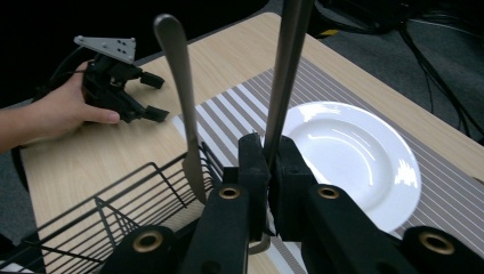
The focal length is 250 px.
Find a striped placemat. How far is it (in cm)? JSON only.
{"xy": [232, 113], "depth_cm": 43.7}
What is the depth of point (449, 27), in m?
1.639
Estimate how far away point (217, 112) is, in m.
0.439
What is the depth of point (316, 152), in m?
0.377
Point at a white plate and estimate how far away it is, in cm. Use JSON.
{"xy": [356, 153], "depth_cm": 37.2}
